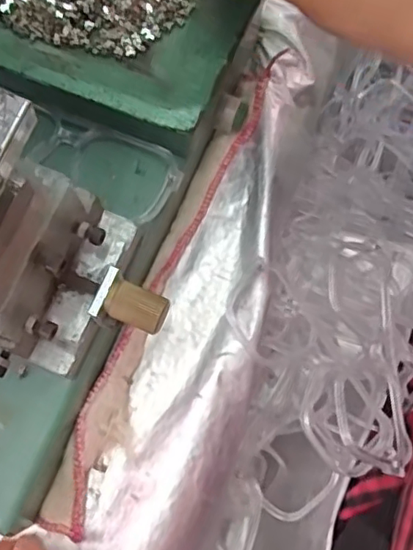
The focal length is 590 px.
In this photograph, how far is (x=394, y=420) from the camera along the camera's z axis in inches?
14.78

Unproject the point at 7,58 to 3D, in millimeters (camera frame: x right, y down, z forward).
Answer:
(-114, -125, 323)

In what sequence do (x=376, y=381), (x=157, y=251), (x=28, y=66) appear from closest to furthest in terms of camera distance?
(x=28, y=66), (x=157, y=251), (x=376, y=381)

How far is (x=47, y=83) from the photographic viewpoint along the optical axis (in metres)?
0.320

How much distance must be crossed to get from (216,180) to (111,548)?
22.4 centimetres

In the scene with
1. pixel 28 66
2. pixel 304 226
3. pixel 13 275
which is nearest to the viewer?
pixel 13 275

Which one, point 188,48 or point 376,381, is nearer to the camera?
point 188,48

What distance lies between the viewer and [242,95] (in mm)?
399

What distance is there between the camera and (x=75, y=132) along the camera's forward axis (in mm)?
345

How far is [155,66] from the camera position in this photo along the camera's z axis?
0.338 m

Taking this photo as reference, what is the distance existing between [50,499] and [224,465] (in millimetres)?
99

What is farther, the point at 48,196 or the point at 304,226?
the point at 304,226

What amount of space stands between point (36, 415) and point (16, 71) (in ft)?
0.624

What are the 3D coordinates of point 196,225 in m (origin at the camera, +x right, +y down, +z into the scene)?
(-0.006, -0.032, 0.375)

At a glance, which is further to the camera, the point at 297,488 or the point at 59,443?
the point at 297,488

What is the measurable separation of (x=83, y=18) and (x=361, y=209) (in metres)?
0.366

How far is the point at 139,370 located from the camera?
1.164ft

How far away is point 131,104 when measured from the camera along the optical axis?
1.029 feet

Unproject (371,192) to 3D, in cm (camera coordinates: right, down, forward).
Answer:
(16.8, -8.5, 61.0)

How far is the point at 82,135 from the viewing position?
342mm

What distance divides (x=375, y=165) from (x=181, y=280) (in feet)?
1.174

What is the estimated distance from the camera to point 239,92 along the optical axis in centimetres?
40.3

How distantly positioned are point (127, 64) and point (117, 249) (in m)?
0.123
